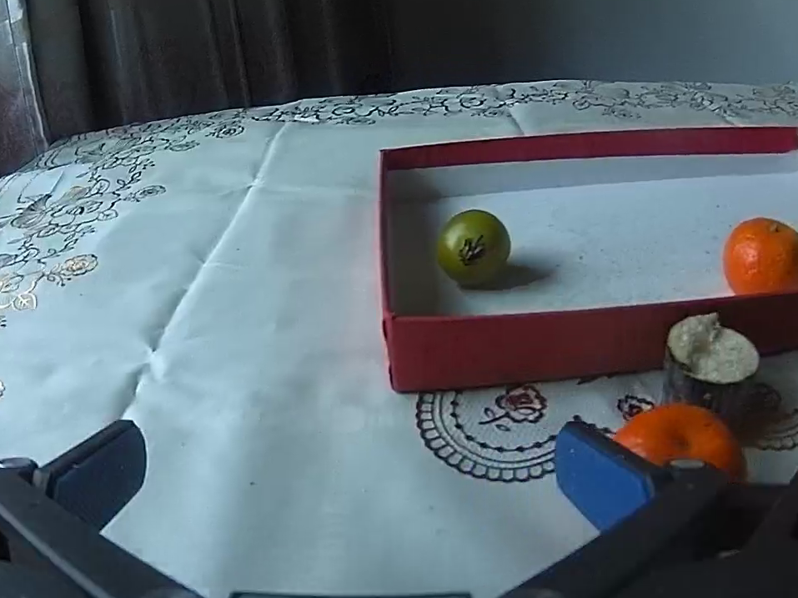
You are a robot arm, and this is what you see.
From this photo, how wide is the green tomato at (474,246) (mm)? 34 mm
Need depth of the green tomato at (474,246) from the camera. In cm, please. 26.7 cm
